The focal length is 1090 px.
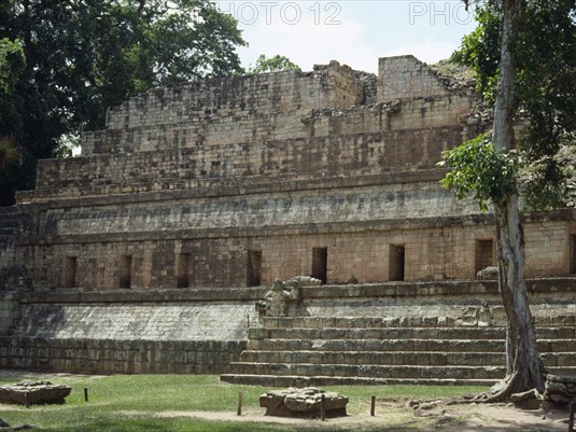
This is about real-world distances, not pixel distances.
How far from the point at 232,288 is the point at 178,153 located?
5619 mm

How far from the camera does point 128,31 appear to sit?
3934 centimetres

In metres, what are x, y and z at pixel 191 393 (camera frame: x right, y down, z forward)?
(-1.64, 3.00, 18.39)

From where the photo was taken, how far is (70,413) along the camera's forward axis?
16347 millimetres

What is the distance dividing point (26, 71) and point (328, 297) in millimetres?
17165

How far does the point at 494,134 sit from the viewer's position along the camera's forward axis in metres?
17.2

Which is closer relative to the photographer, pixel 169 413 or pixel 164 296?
pixel 169 413

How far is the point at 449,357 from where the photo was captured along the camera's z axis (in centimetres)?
1852

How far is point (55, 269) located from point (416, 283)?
10955mm

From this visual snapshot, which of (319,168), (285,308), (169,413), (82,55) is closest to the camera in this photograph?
(169,413)

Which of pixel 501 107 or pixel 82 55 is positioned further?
pixel 82 55

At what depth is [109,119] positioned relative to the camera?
32.6 metres

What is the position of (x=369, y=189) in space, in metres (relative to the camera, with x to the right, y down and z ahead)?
(1.85, -0.61, 24.50)

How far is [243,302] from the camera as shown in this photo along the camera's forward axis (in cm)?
2390

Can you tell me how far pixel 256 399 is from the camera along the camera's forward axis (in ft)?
56.2

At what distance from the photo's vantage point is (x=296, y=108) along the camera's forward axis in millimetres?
29796

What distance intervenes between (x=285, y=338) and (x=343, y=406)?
5.34m

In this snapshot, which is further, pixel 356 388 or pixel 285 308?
pixel 285 308

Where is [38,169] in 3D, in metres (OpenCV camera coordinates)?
(-7.02, -1.30, 30.61)

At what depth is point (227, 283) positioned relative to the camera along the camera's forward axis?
25.2 meters

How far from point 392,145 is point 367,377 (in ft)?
26.2

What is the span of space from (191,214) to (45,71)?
12041mm

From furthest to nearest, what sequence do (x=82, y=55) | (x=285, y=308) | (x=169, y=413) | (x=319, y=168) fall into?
(x=82, y=55), (x=319, y=168), (x=285, y=308), (x=169, y=413)
